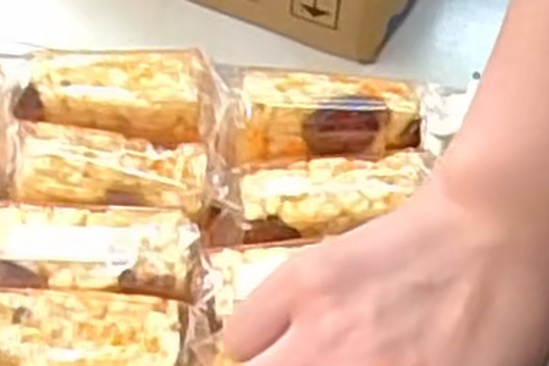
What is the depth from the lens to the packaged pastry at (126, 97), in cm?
40.9
